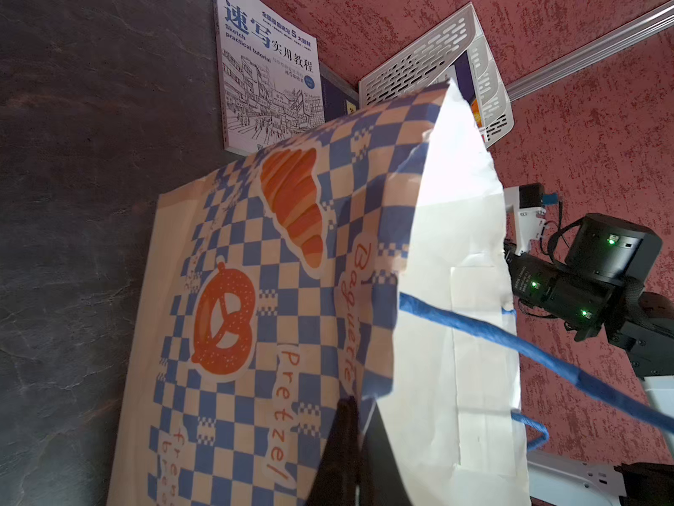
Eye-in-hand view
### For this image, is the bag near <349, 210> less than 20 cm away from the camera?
Yes

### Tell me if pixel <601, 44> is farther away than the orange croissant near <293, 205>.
Yes

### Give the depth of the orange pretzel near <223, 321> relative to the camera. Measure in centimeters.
15.0 cm

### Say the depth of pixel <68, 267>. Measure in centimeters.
26.6 cm

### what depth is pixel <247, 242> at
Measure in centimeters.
15.0 cm

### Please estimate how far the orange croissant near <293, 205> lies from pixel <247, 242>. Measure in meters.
0.034 m

